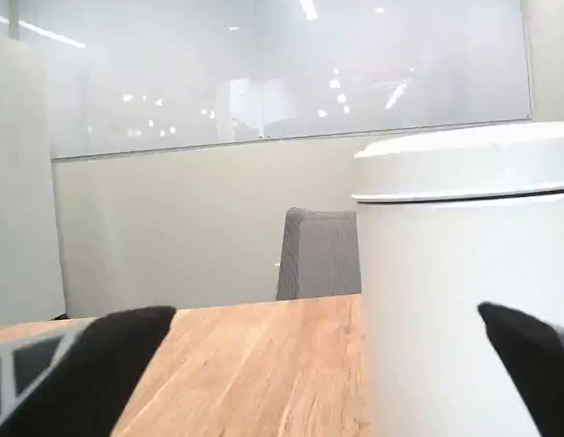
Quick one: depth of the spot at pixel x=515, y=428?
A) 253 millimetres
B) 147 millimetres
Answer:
A)
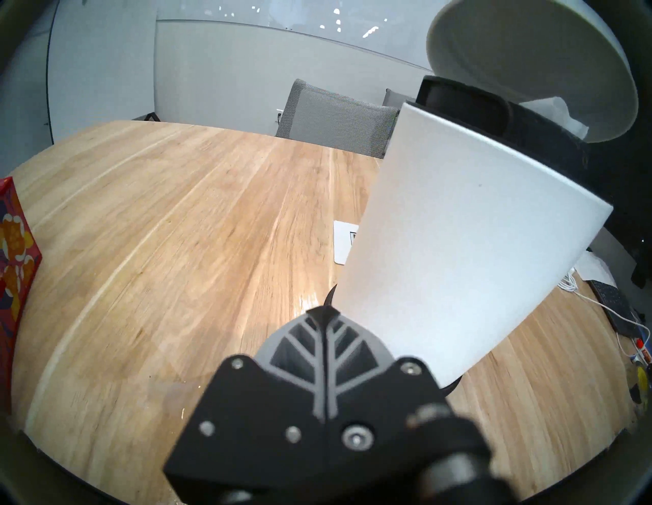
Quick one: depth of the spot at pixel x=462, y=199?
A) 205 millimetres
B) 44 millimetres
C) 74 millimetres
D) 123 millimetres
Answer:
D)
